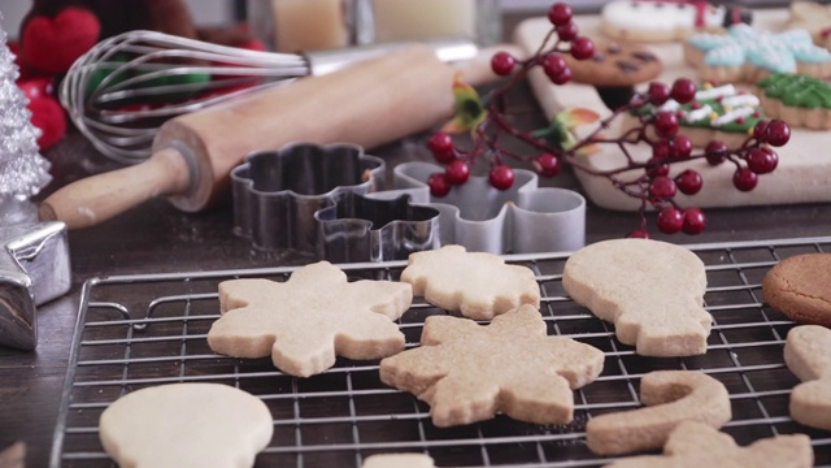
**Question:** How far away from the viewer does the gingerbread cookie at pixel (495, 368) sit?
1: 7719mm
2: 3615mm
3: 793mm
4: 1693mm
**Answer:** 3

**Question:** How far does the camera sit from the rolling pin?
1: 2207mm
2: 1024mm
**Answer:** 2

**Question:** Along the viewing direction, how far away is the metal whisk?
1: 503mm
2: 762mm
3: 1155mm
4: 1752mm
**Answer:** 3

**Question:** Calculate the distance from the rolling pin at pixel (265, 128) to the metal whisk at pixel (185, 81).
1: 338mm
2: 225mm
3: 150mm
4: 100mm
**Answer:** 3

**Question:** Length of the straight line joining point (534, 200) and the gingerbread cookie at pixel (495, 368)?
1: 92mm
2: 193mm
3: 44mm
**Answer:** 2

